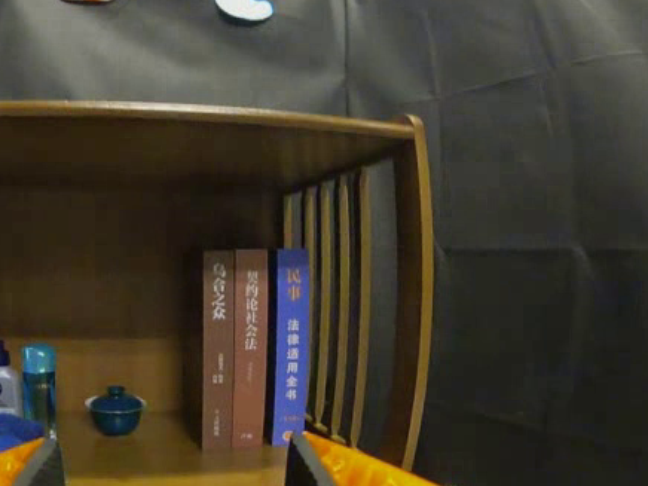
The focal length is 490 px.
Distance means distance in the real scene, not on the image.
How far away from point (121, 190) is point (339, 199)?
312 millimetres

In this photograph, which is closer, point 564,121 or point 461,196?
point 564,121

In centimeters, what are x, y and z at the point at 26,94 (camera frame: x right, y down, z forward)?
(-61.7, -37.8, 85.6)

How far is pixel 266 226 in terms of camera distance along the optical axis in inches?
28.70

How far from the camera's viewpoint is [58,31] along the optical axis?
0.90 m

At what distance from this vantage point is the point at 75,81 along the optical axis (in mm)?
909

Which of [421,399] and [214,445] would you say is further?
[214,445]

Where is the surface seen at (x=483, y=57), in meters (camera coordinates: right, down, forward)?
(0.390, -0.463, 0.990)

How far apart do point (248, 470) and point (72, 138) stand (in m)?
0.42

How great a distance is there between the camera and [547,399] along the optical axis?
80.1 centimetres

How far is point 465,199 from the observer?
101.2cm

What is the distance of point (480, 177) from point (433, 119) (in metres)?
0.22

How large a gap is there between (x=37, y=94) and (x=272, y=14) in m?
0.66

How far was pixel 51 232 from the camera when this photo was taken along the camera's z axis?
0.59 meters

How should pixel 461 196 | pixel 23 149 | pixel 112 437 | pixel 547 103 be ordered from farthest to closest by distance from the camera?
1. pixel 461 196
2. pixel 547 103
3. pixel 112 437
4. pixel 23 149

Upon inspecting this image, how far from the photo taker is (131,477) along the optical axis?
0.41 m

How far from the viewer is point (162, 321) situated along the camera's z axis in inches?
25.54

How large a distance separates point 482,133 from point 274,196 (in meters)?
0.53

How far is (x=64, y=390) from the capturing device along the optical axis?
0.58 meters

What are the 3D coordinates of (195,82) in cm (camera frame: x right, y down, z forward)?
(-27.8, -42.7, 103.8)

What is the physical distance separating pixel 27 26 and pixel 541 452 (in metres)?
1.50

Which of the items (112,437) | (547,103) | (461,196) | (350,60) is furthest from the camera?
(350,60)

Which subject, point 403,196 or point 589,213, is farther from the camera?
point 589,213
